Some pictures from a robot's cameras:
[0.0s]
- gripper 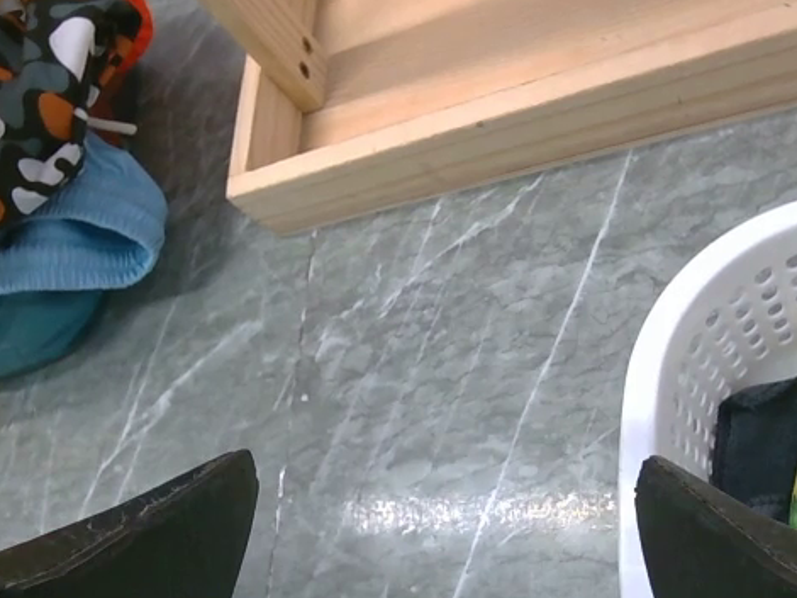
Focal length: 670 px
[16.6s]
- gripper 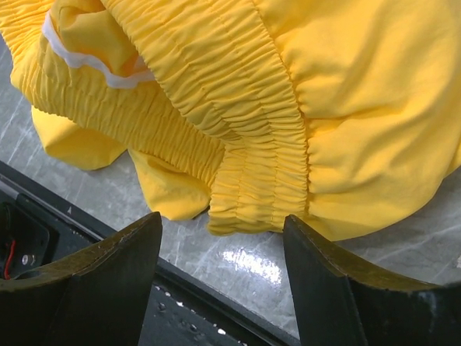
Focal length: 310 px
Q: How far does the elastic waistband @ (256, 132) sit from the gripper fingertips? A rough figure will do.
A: 0.05 m
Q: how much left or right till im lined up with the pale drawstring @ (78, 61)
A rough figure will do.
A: left 0.07 m
